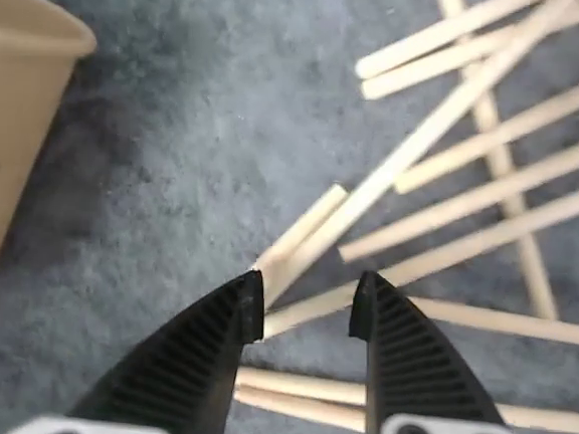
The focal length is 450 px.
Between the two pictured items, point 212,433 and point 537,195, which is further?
point 537,195

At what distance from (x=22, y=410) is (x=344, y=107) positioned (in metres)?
0.142

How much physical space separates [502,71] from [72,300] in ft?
0.464

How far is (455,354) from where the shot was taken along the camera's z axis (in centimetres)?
9.6

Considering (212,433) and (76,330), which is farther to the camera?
(76,330)

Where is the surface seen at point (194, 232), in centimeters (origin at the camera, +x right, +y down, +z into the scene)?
(-2.8, 0.5, 13.7)

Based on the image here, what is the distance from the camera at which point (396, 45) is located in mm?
121

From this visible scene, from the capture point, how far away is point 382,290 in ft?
0.383

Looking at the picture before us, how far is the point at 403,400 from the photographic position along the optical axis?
8.4cm

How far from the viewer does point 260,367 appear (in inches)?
5.76

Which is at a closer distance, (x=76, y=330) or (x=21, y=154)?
(x=21, y=154)

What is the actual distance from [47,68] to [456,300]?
0.126m

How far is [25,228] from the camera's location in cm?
13.8

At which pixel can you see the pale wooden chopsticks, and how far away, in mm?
(449, 214), 130 mm

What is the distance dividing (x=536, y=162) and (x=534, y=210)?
0.045 ft

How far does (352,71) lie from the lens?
12.5cm

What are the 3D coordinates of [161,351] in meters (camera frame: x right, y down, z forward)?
(-0.027, 0.028, 0.095)

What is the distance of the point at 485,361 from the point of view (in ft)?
0.471
